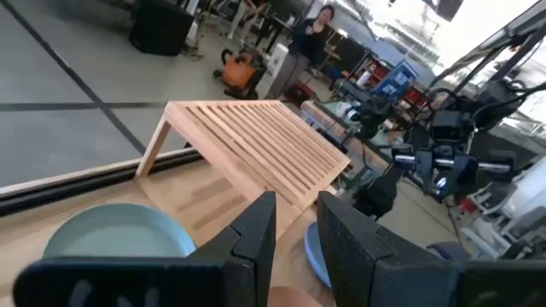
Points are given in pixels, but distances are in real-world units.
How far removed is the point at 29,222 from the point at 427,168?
0.583 metres

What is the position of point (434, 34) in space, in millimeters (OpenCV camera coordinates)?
(2443, -1859, 4181)

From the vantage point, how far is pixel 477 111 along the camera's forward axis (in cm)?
47.0

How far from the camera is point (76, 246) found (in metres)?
0.346

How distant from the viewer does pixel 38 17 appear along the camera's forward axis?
8.374 feet

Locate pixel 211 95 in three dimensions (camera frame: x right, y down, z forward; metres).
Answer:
(-0.778, -0.735, 3.372)

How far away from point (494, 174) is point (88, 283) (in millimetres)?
557

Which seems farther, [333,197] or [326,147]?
[326,147]

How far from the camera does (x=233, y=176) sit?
0.386m

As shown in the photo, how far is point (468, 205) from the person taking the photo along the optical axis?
483.1 cm

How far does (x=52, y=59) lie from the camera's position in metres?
2.153

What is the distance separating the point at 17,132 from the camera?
4.771ft

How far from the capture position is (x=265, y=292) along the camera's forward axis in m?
0.078

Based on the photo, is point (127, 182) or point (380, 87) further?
point (380, 87)

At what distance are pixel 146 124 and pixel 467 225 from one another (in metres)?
4.879

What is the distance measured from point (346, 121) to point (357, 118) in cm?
15.8
